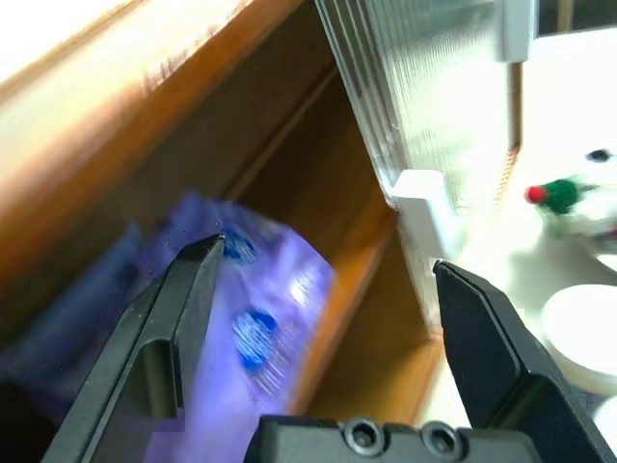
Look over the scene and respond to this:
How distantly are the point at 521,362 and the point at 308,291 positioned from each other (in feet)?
0.341

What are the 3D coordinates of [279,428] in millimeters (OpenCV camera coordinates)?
(-5, 31, 60)

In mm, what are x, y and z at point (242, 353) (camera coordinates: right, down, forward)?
(-24, 45, 141)

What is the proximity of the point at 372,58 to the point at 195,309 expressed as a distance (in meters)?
0.114

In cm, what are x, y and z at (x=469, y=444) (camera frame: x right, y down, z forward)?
(2.7, 3.5, 6.2)

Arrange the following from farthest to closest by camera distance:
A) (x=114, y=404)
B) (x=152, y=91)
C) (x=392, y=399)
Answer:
(x=392, y=399)
(x=152, y=91)
(x=114, y=404)

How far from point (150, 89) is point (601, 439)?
0.360 ft

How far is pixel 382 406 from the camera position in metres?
0.257

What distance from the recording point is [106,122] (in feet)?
0.259

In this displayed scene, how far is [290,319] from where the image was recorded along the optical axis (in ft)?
0.523

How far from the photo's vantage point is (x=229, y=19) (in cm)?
9.5

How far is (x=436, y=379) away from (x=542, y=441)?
0.206 meters

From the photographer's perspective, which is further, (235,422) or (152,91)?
(235,422)

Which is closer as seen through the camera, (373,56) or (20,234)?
(20,234)

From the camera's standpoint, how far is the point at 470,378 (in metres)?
0.091

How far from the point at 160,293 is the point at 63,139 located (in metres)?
0.036

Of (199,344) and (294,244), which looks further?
(294,244)

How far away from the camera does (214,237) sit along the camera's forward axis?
0.106 m

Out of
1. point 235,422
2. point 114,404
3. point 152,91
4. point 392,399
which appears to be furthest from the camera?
point 392,399

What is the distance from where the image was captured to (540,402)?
0.230 feet

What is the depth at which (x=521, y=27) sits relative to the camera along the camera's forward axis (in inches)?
10.86

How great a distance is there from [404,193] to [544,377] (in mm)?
118

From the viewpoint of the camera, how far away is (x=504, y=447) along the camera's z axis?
0.060 meters
